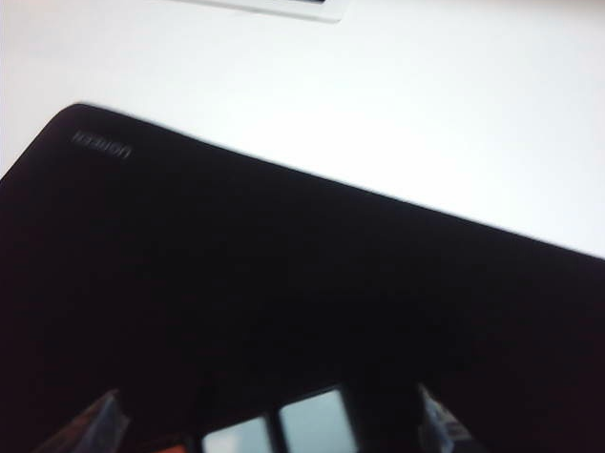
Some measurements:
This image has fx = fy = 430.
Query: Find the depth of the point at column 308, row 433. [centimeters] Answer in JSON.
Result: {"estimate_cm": 16}
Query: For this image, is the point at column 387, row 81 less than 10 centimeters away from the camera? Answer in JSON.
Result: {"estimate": false}
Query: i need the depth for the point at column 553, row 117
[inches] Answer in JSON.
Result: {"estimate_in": 8}
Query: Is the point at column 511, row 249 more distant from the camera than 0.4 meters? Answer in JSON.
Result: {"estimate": false}
